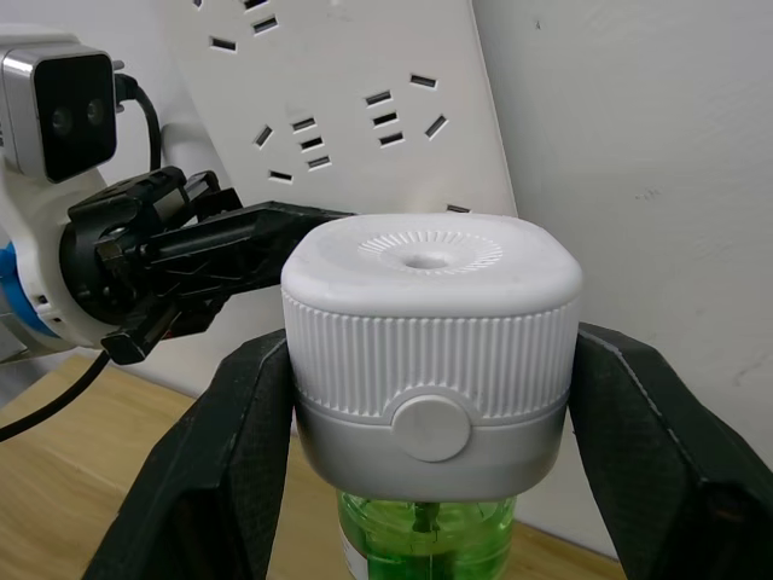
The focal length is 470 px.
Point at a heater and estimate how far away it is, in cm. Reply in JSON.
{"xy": [430, 343], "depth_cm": 7.5}
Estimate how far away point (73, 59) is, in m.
0.151
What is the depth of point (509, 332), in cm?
7.5
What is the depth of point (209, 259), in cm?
16.9
